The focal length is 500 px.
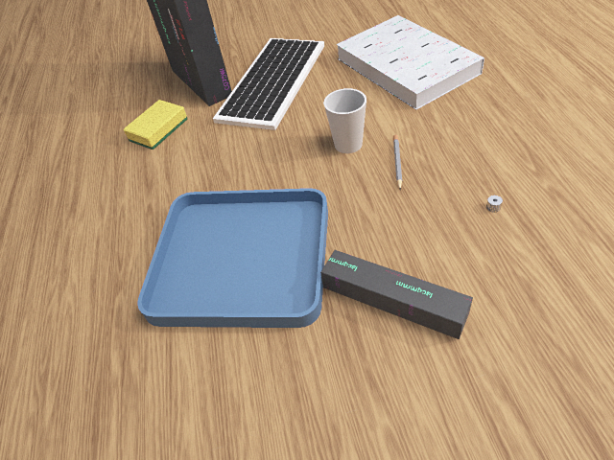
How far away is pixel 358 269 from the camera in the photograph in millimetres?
655

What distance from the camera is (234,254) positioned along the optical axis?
0.74 meters

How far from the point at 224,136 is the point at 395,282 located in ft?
1.55

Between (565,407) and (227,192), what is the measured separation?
0.55 m

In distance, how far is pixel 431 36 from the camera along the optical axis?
1015 mm

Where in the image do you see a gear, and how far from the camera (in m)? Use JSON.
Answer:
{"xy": [494, 203], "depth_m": 0.729}

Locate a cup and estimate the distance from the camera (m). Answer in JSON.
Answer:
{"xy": [348, 122], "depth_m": 0.804}

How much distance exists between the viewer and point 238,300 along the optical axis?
0.69m

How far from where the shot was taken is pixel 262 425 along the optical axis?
22.64 inches

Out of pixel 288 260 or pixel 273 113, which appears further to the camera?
pixel 273 113

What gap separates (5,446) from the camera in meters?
0.60

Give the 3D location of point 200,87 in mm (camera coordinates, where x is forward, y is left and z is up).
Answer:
(995, 214, 285)

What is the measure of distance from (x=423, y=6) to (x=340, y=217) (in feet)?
2.25

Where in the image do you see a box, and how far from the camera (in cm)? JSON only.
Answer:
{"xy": [397, 293], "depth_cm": 62.3}

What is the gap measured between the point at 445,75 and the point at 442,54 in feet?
0.24

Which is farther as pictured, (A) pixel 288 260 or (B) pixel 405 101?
(B) pixel 405 101

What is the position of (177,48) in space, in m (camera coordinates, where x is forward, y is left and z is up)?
(0.984, 0.256, 0.360)

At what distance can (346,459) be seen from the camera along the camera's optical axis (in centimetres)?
53.9

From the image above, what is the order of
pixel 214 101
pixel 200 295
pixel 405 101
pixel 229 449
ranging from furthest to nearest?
pixel 214 101 → pixel 405 101 → pixel 200 295 → pixel 229 449

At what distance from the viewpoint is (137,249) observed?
0.78m

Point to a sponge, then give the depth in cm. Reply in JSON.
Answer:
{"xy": [155, 124], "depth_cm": 94.2}
